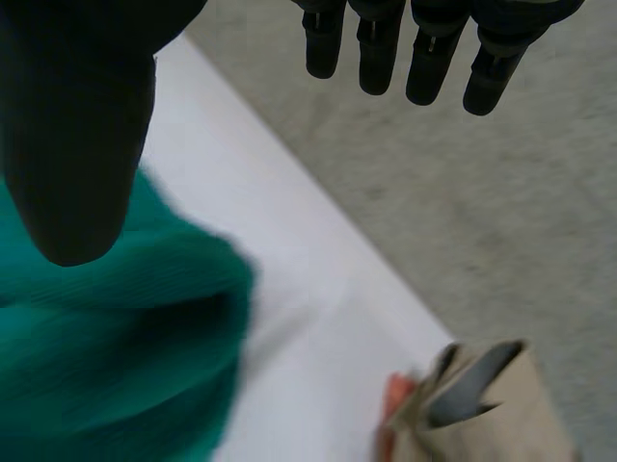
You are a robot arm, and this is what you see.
Am I right that pixel (374, 406) is closer to the camera than pixel (586, 310), or not? -> Yes
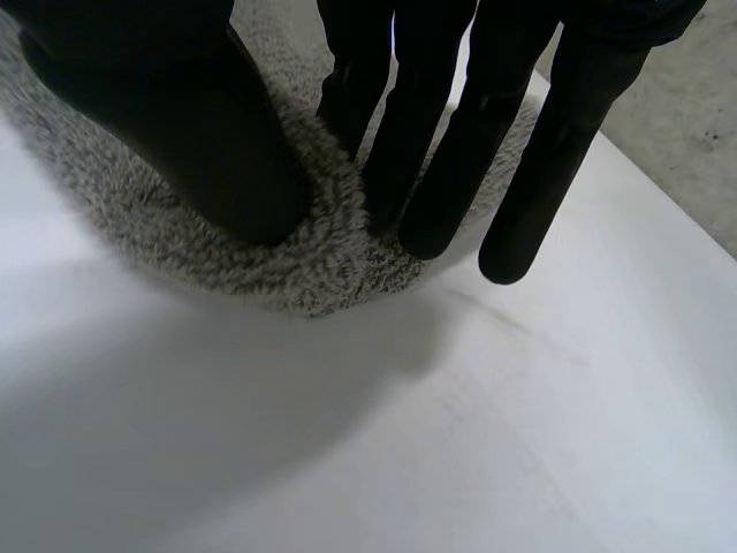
Am I right that pixel (422, 226) is closer to the camera than pixel (598, 363), or not? -> Yes
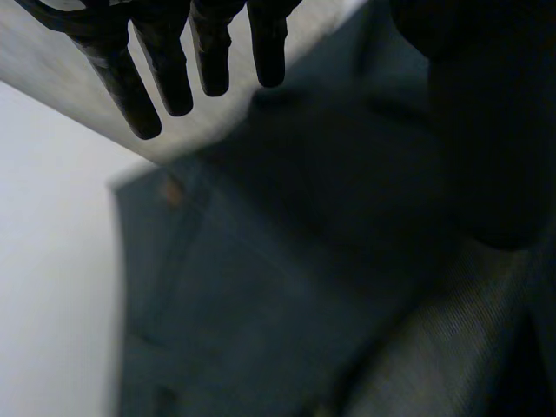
Am I right that pixel (61, 390) is closer to the camera than pixel (147, 152), or not? -> Yes
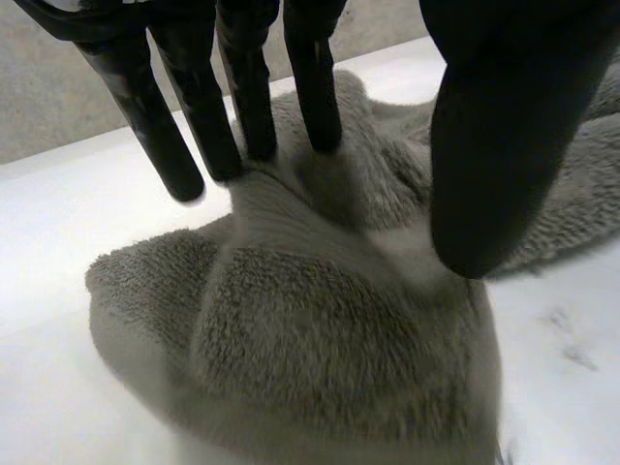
Am I right that pixel (396, 79) is closer to the camera than pixel (106, 201), or not? -> No
